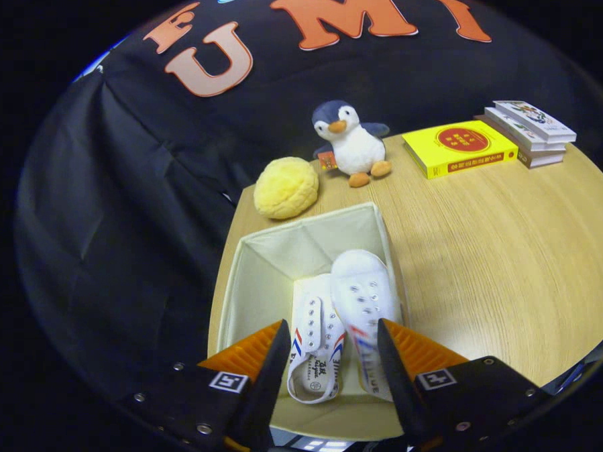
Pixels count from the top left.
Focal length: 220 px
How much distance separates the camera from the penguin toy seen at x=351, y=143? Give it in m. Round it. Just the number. 0.44
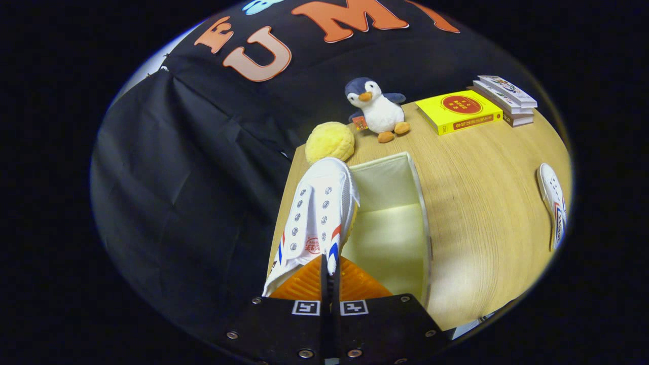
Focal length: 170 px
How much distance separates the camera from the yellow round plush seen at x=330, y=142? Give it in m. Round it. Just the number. 0.44
